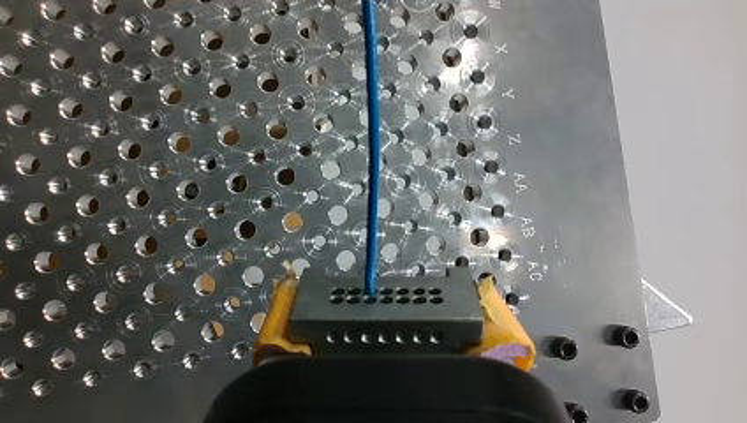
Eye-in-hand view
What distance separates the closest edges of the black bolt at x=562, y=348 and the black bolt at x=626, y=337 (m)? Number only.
0.019
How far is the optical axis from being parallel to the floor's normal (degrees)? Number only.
6
